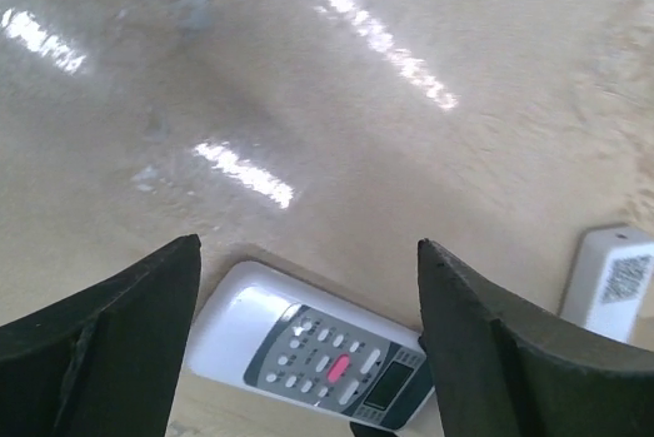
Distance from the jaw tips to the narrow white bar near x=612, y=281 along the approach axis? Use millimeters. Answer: 44 millimeters
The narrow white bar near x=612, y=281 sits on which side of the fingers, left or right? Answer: right
